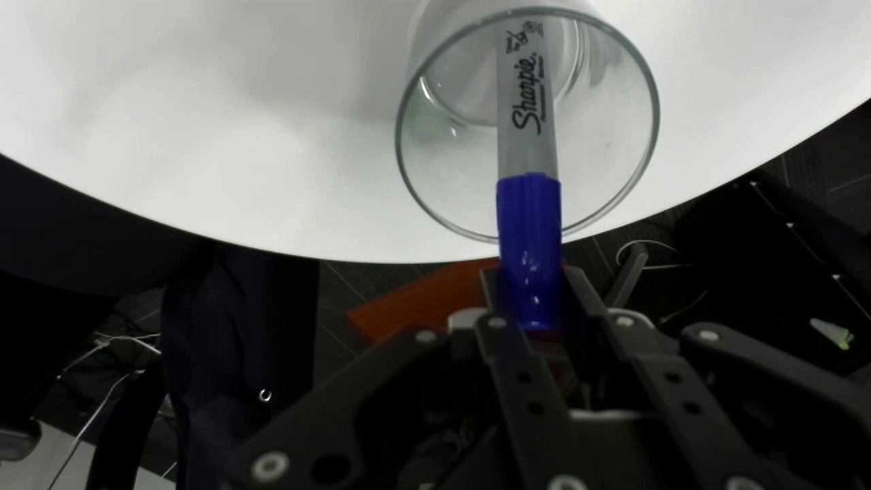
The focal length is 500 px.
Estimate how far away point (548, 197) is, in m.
0.16
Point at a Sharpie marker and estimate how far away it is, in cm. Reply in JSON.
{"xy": [527, 188], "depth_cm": 16.2}
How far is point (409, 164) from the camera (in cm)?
17.5
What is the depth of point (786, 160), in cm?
113.2
